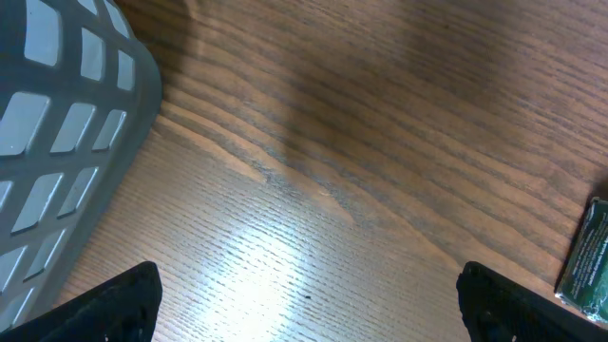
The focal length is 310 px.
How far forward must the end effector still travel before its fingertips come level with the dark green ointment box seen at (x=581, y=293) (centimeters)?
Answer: 5.3 cm
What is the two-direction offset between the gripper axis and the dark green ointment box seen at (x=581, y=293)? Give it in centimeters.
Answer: right 15.4 cm / down 6.4 cm
